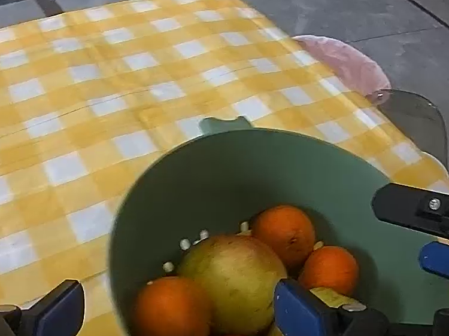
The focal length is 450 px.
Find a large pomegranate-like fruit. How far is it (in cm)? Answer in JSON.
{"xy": [230, 281], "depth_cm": 23.2}
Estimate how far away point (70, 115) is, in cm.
38.2
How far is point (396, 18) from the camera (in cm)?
162.4
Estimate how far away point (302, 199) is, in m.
0.304
